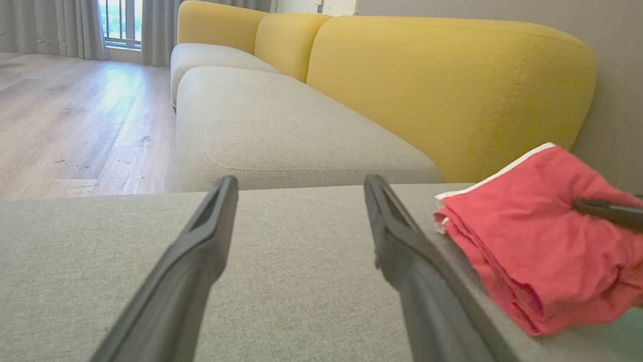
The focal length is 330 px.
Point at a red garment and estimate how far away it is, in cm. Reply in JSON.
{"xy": [567, 268], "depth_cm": 25.4}
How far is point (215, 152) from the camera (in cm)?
60.3
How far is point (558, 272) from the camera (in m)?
0.255
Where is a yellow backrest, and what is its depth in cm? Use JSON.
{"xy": [476, 86], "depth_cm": 72.6}
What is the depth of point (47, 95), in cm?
183.7
